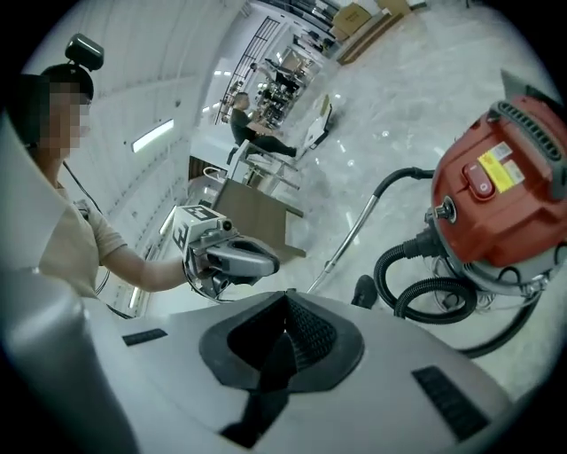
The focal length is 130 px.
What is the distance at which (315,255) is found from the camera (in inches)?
36.89

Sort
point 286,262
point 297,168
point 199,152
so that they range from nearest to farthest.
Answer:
point 286,262 < point 297,168 < point 199,152

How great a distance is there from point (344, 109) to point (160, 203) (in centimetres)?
513.4

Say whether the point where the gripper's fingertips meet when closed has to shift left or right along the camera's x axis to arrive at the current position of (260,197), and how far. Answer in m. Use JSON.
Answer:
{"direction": "left", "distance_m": 0.198}

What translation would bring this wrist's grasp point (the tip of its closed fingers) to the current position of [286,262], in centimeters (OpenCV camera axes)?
(2.0, 28.2, 112.1)

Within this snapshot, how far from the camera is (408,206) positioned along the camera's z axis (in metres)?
0.486

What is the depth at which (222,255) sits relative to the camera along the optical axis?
18.2 centimetres

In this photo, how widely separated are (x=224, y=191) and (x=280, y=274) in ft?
2.894

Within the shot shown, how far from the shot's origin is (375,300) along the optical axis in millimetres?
473

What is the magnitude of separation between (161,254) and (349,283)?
18.544ft

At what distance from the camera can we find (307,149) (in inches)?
68.34

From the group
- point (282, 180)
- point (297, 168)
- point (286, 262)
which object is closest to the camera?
point (286, 262)

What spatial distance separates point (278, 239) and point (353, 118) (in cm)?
136.0

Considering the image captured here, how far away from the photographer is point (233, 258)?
0.178 m

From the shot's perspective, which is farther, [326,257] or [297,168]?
[297,168]

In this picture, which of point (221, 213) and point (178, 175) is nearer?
point (221, 213)

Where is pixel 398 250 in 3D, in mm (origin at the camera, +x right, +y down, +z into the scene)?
(289, 60, 283)

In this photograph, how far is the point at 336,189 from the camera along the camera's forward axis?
3.237ft

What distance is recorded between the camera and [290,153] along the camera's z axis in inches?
83.14

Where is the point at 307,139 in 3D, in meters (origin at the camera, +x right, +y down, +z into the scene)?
(0.306, -1.181, 1.625)

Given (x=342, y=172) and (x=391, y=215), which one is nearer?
(x=391, y=215)

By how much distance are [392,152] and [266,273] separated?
0.947 meters

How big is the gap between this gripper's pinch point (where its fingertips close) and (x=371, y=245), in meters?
0.665

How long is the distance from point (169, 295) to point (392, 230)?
5221 millimetres

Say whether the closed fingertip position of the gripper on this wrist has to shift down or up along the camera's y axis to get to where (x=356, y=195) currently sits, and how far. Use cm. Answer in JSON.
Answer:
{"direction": "up", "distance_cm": 25.5}

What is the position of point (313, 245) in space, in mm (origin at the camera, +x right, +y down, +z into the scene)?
(212, 139, 1004)

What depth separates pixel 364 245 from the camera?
0.642 meters
